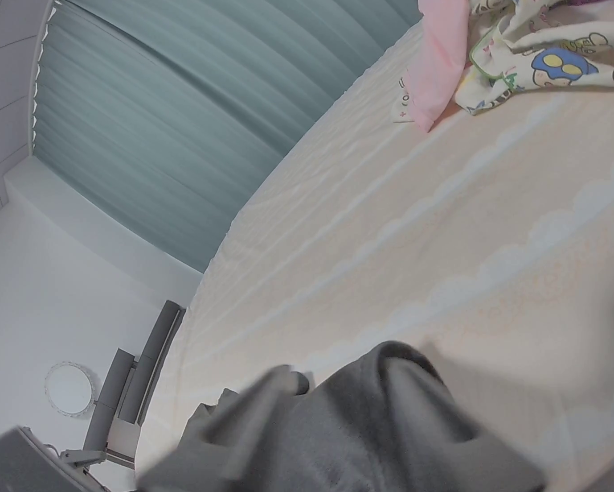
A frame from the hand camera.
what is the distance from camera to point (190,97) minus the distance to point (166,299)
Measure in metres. -0.844m
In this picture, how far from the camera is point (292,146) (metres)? 1.475m
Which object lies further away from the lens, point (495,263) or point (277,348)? Point (277,348)
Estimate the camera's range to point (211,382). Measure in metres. 0.305m
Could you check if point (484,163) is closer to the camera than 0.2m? Yes
